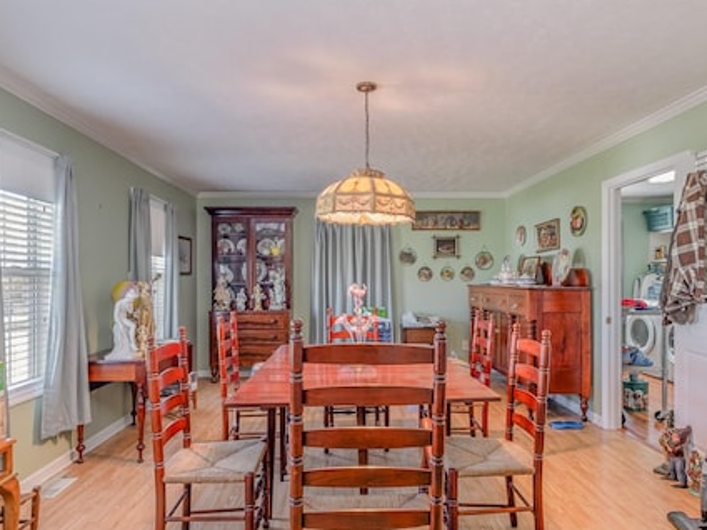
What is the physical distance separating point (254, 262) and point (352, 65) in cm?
445

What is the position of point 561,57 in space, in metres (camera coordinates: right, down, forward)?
(1.05, -1.05, 2.57)

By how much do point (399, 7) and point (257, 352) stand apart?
16.6ft

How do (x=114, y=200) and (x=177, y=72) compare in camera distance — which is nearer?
(x=177, y=72)

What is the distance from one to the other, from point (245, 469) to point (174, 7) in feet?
6.45

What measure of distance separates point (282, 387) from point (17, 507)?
1.21 meters

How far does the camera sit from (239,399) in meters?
2.41

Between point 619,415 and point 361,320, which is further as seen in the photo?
point 619,415

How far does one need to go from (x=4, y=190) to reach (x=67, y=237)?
505mm

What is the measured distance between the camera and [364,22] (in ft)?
7.26

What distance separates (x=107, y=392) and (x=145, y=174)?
2.14 metres

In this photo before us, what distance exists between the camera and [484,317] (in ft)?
19.6

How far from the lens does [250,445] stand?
8.38 feet

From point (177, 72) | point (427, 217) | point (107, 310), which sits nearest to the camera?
point (177, 72)

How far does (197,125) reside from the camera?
3823mm

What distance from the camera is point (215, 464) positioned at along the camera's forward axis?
7.74 feet

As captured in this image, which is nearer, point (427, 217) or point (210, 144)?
point (210, 144)

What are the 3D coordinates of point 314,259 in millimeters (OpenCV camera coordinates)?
(-522, -85, 7016)

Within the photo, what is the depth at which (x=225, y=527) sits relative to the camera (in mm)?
2749

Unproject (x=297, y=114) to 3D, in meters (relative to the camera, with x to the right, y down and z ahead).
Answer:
(-0.38, -1.02, 3.50)

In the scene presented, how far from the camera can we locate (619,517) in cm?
280

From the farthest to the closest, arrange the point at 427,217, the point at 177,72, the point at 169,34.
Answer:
the point at 427,217 → the point at 177,72 → the point at 169,34

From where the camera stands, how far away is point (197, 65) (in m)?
2.69
